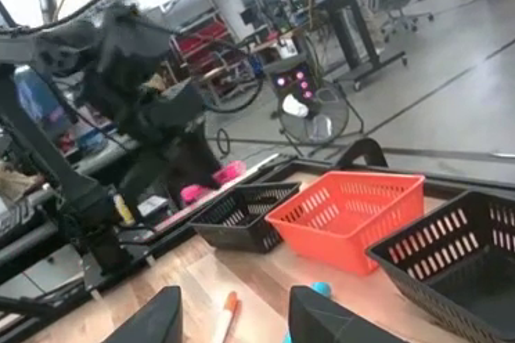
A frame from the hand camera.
Suppose the black basket at 512,264 and a cup placed at the exact middle of the image trade positions. Which way does the black basket at 512,264 travel, left or right?
Answer:
left
For a person standing where the camera is and facing the same way, which hand, right or left, is farther from the black basket at 512,264?
Answer:
left
